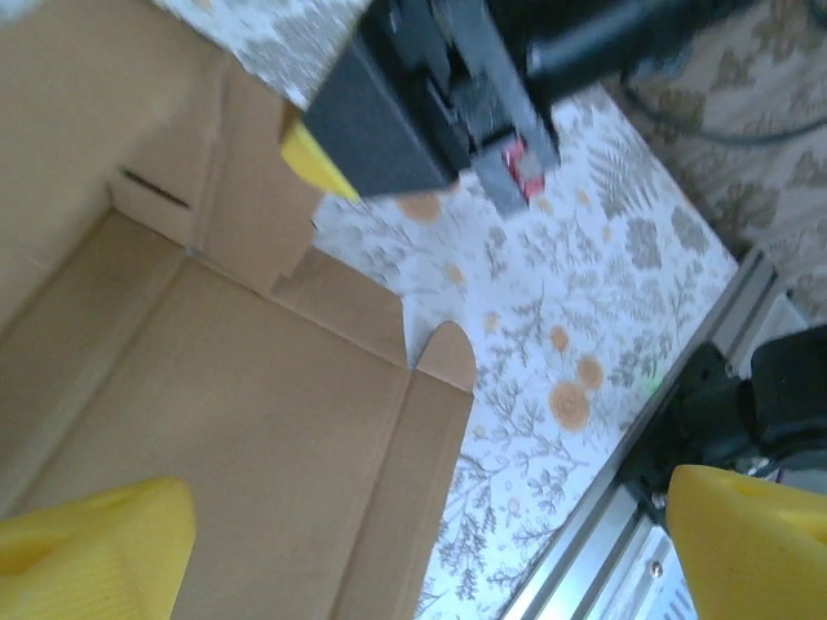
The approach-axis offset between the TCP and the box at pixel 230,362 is 18 centimeters.
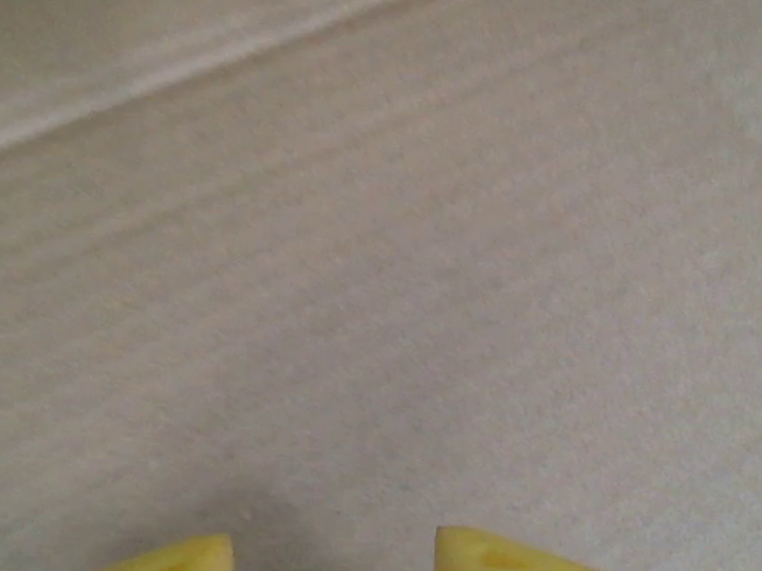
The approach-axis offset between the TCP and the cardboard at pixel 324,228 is 6 centimeters.
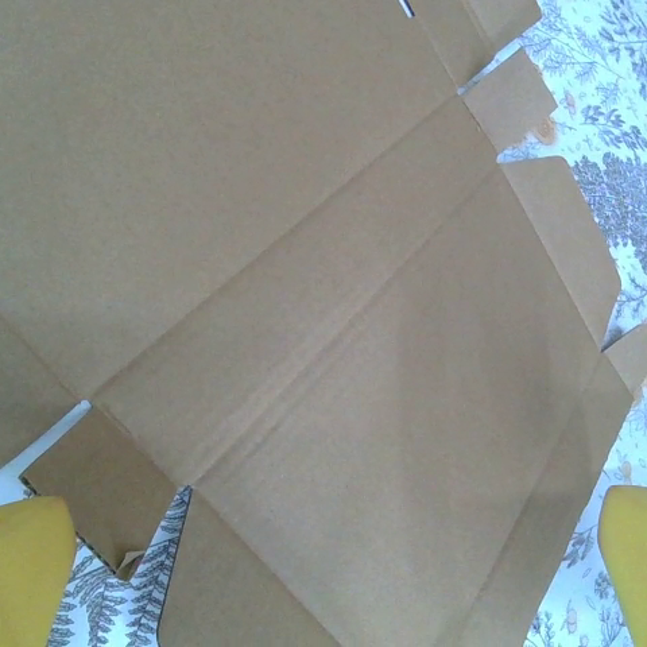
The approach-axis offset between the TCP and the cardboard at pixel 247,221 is 16 centimeters.
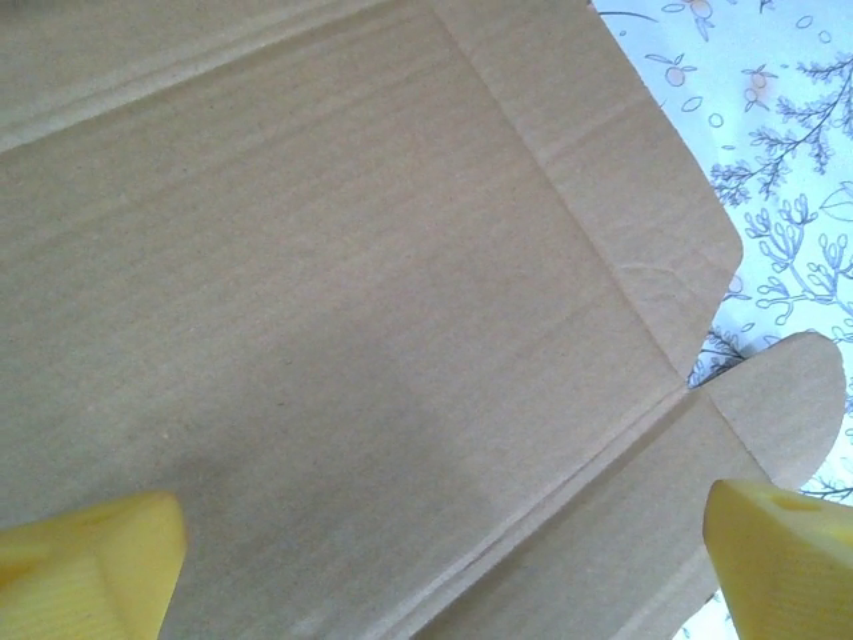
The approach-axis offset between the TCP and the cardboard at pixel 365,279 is 7 centimeters.
